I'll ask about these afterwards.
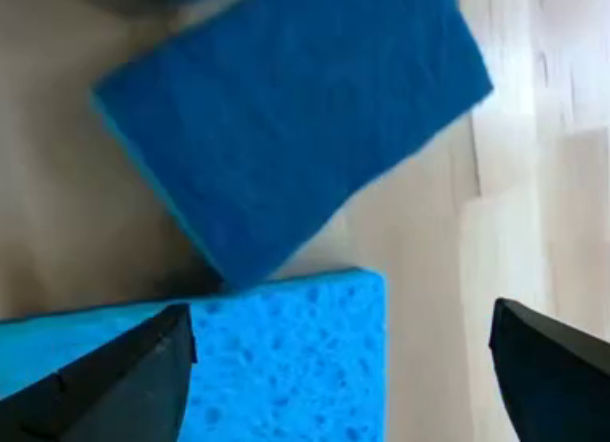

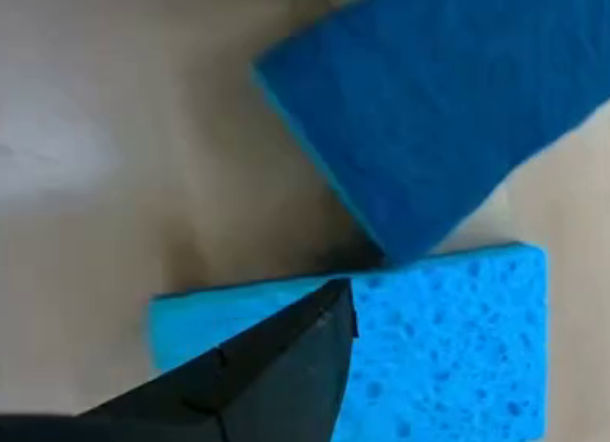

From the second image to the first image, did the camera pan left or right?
Right.
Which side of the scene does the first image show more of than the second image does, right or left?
Right.
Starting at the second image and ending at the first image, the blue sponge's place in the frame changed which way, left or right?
Left.
